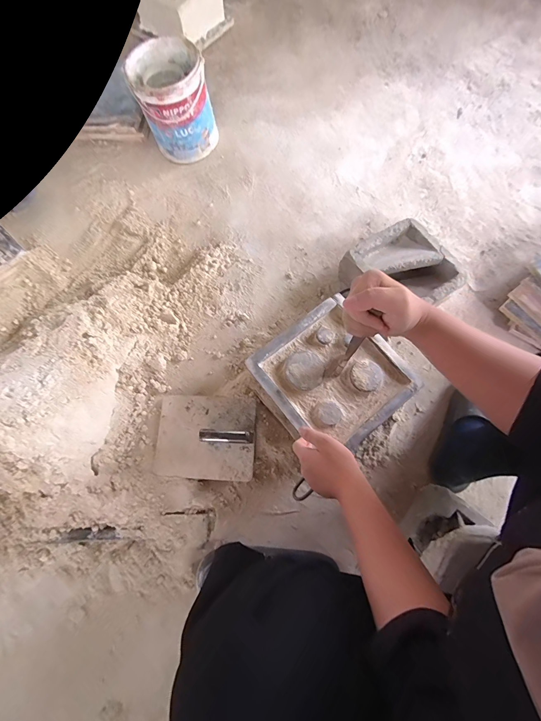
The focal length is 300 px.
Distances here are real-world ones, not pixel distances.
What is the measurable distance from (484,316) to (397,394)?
0.37 m

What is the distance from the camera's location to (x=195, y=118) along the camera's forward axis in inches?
29.01

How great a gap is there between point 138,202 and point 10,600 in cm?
91.8

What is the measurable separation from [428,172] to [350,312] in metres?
0.77

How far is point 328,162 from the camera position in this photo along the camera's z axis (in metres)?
0.82

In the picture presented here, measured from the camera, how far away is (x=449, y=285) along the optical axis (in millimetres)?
638

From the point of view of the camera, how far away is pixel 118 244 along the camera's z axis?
2.585ft

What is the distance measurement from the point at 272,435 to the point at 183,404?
0.20m

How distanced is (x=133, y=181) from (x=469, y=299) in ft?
3.07

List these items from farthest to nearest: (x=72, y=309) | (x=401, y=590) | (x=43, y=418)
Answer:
1. (x=72, y=309)
2. (x=43, y=418)
3. (x=401, y=590)

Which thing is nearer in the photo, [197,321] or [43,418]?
[43,418]

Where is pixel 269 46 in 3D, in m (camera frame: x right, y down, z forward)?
(-0.002, -0.990, 0.954)

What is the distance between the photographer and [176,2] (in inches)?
32.76

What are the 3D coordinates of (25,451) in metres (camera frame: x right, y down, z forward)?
(-0.418, 0.156, 0.516)

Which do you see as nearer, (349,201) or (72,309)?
(72,309)

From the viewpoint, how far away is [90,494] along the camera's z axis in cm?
56.8

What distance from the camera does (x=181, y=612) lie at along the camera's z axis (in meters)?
0.56

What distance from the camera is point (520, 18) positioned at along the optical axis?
1012mm

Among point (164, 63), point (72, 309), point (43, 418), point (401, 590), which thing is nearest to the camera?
point (401, 590)

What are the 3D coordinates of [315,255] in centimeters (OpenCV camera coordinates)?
(11.4, -26.4, 76.1)

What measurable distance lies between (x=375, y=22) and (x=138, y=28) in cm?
75.7

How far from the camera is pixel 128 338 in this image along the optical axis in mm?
652
